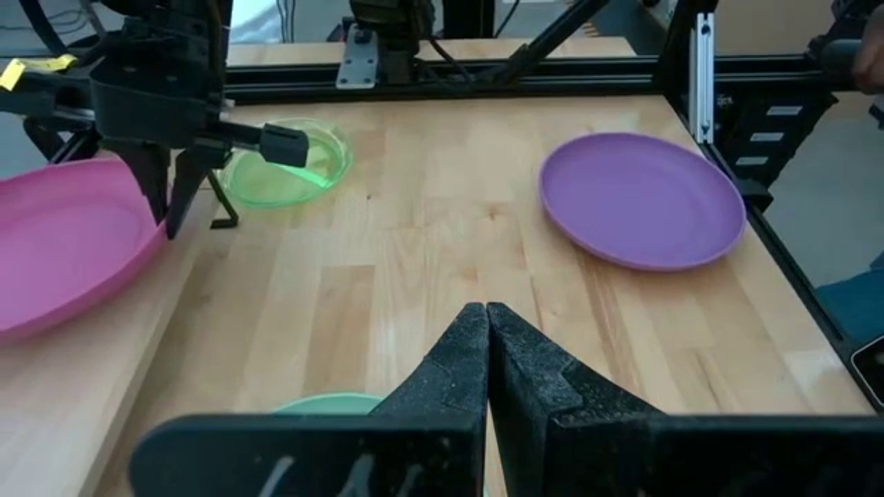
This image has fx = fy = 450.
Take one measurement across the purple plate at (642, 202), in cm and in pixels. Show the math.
True size ~ 19.2 cm
Opposite edges: (543, 169), (741, 235)
Size in pixels = sqrt((741 - 543)**2 + (235 - 169)**2) = 209 px
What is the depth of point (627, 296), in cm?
38.8
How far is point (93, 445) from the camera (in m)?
0.264
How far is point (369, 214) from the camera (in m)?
0.456
